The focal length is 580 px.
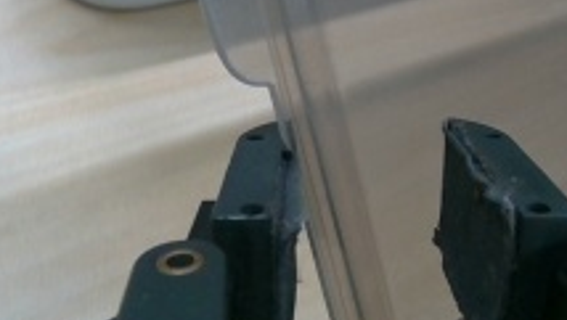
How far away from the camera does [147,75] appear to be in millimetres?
222

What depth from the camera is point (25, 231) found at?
0.17 meters

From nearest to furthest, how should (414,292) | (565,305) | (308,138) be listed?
(565,305) < (308,138) < (414,292)

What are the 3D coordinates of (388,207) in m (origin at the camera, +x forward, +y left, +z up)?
(0.160, -0.029, -0.013)

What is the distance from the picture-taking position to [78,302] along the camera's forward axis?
0.17 meters

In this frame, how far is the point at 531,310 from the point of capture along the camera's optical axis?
0.08 meters

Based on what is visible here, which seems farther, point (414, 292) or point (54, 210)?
point (54, 210)

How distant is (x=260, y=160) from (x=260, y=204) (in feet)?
0.05

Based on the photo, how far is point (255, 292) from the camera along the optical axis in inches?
3.03

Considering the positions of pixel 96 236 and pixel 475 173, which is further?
pixel 96 236

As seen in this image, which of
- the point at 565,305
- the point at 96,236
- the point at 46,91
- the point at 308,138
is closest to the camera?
the point at 565,305

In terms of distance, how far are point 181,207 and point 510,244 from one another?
0.437 ft

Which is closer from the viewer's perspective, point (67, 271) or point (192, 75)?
point (67, 271)

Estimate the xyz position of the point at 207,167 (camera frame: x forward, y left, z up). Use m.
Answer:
(0.204, 0.026, -0.003)

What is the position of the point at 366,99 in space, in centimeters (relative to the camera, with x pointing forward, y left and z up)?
(17.3, -2.6, 1.9)

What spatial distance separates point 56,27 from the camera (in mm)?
225

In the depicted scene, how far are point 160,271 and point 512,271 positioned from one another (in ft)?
0.15

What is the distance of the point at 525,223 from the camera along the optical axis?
0.07 m

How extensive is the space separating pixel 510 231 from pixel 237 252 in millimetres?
36

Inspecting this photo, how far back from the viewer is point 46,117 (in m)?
0.20

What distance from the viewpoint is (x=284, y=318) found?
0.267 feet

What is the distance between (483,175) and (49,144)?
152mm
